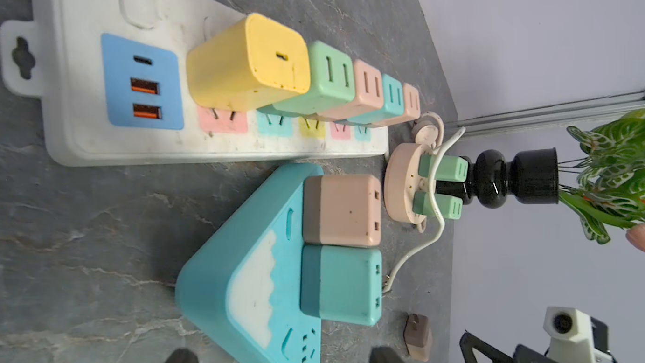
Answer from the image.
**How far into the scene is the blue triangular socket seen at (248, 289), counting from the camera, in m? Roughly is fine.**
That's 0.14m.

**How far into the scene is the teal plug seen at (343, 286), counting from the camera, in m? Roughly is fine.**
That's 0.18m.

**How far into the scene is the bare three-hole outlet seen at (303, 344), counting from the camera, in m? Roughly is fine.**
That's 0.20m.

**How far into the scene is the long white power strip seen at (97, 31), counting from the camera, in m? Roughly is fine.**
That's 0.12m.

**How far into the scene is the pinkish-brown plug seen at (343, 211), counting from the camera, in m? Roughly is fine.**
That's 0.19m.

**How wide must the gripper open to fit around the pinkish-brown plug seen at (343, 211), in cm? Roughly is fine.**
Probably around 5cm.

